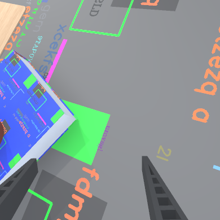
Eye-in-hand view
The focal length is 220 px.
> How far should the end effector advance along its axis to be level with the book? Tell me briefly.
0.135 m forward.
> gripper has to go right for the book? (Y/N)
N
